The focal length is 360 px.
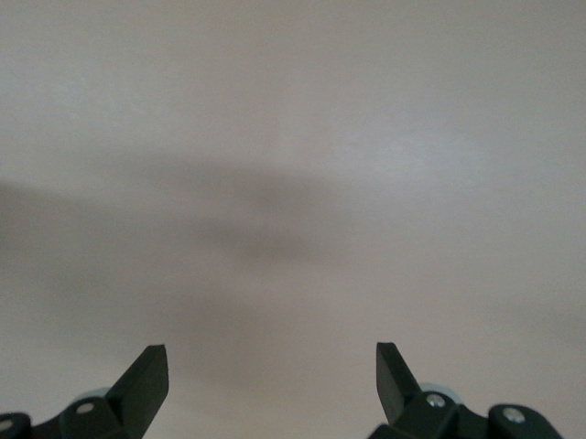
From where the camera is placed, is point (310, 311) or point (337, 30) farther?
point (310, 311)

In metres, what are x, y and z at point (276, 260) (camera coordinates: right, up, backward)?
(-0.026, -0.054, -0.487)

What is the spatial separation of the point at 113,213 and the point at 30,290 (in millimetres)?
188

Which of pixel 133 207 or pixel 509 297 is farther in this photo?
pixel 133 207

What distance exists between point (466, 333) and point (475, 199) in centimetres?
17.9

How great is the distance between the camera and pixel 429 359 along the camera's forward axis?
0.481m

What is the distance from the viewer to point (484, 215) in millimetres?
447

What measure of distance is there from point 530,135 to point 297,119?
287mm

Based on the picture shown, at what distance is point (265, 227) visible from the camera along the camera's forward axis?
0.482m

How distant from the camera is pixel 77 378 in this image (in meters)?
0.546

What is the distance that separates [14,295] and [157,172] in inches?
12.10

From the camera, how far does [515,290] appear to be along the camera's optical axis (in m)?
0.456

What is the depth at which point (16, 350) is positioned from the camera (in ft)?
1.810

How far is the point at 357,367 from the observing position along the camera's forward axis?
0.495m

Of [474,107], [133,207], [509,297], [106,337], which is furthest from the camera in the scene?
[106,337]

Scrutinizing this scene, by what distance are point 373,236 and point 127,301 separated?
1.204ft

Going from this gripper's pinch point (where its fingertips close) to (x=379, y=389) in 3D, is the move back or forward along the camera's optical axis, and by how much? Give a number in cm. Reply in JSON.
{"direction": "back", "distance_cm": 1.8}

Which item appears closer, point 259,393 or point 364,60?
point 364,60

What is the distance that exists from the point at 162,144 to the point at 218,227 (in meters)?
0.135

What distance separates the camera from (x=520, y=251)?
448 mm

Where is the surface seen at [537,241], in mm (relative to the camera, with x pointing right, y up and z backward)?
(307, -27, -444)

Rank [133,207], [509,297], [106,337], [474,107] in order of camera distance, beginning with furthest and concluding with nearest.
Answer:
[106,337] > [133,207] > [509,297] > [474,107]

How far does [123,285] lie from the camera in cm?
51.7

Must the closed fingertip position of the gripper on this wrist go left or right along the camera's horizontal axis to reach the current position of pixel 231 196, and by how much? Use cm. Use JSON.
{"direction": "left", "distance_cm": 7.6}

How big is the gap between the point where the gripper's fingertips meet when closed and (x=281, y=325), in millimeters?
347

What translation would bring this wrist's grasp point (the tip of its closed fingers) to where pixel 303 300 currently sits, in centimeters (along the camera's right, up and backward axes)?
(2.2, -5.0, -32.7)

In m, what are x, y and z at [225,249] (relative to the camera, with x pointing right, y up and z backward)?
(-0.097, -0.039, -0.493)
